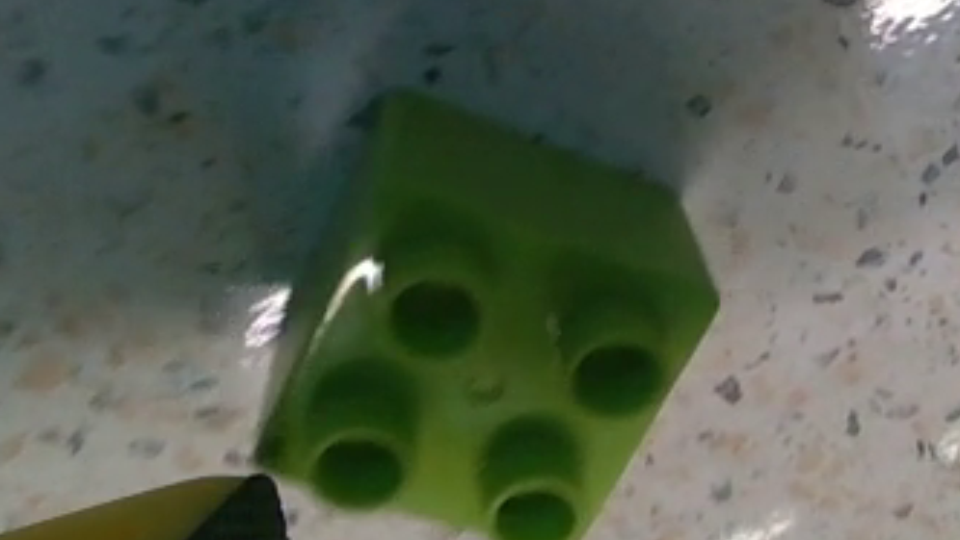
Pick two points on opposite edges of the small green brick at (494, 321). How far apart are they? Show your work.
True span ≈ 3.6 cm
Endpoints: (408, 513), (572, 150)
Apparent span = √((572 − 408)² + (513 − 150)²) = 398 px
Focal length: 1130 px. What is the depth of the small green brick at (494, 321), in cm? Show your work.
Depth = focal length × true span / apparent span = 1130 × 3.6 / 398 = 10.2 cm
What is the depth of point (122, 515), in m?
0.080
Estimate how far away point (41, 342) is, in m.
0.110
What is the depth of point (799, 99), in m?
0.111
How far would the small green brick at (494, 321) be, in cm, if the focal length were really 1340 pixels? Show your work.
Depth = focal length × true span / apparent span = 1340 × 3.6 / 398 = 12.1 cm
